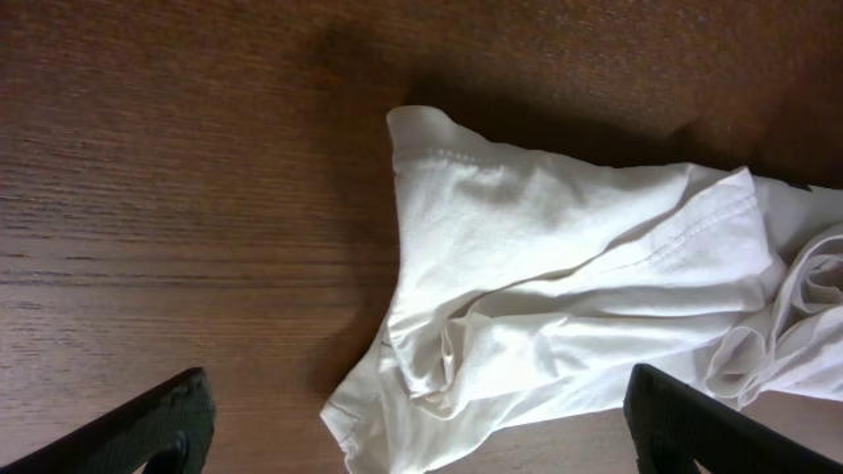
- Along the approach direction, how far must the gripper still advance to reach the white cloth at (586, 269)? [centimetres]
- 8.9 centimetres
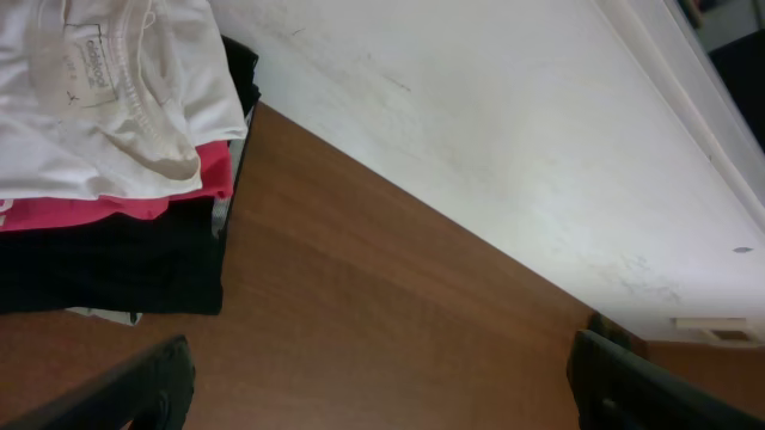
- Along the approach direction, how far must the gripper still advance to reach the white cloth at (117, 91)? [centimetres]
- 22.5 centimetres
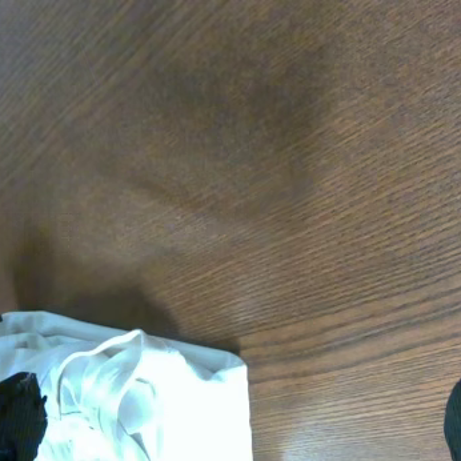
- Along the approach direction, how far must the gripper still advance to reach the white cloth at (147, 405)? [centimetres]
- 8.7 centimetres
